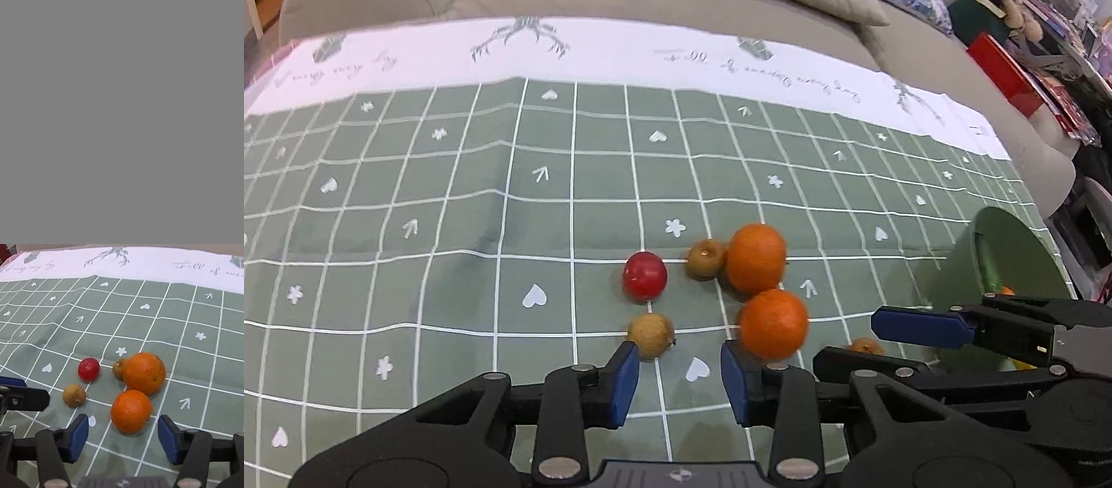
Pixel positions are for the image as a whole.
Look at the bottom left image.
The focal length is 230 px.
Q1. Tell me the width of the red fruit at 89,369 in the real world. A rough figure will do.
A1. Looks like 3 cm.

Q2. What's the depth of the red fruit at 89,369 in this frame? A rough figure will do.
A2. I'd estimate 27 cm.

